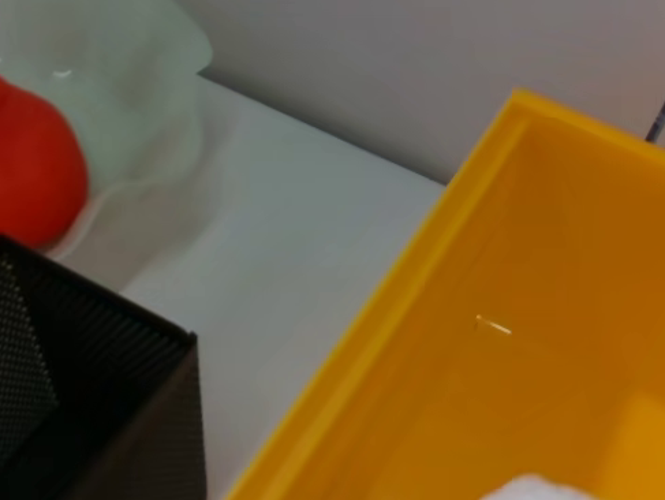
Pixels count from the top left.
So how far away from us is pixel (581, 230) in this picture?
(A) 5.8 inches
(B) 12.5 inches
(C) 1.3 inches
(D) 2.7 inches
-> (B) 12.5 inches
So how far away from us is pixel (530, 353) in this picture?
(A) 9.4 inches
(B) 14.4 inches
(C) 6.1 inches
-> (B) 14.4 inches
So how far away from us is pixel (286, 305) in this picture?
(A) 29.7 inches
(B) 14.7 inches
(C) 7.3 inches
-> (B) 14.7 inches
